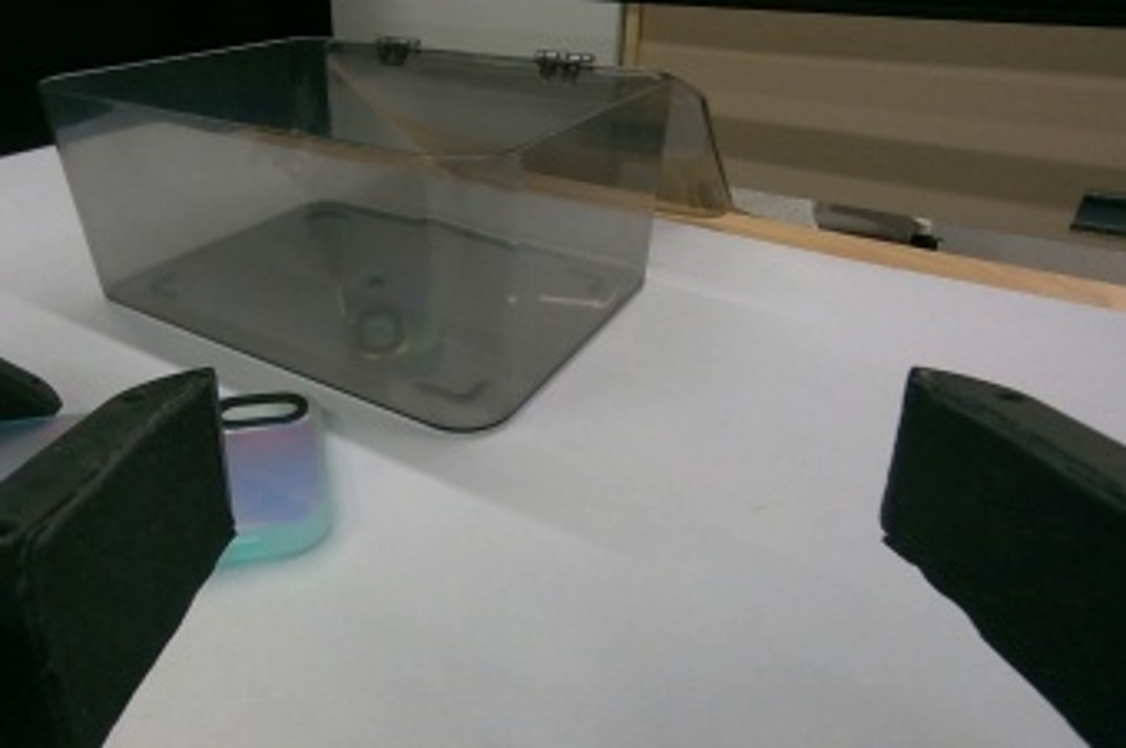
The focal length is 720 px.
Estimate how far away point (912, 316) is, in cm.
33.0
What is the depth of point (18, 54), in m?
1.25
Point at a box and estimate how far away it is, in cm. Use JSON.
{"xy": [369, 206], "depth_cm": 22.2}
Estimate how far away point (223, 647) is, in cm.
17.8
